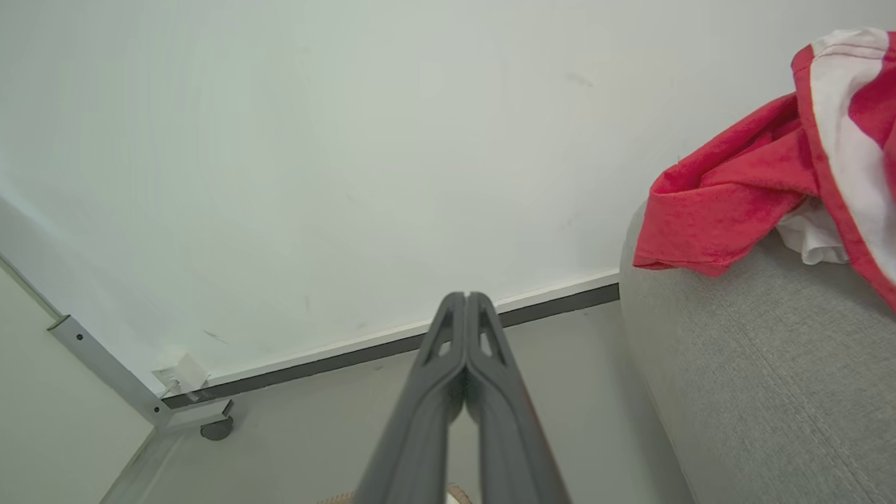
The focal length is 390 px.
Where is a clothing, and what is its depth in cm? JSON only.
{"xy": [825, 183], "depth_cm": 21.2}
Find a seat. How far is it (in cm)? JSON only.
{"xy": [802, 409], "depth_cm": 21.0}
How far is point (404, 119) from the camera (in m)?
0.624
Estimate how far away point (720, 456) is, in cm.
26.0
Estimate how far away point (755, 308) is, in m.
0.260
